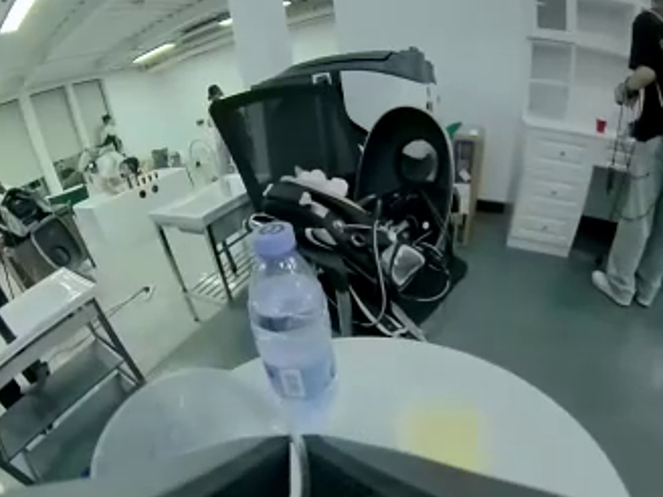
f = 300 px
Q: In this image, is the bottle narrower than 4 inches?
A: Yes
Q: distance from camera to the bottle, in inches? Roughly is fine. Spell it out.
A: Nine inches
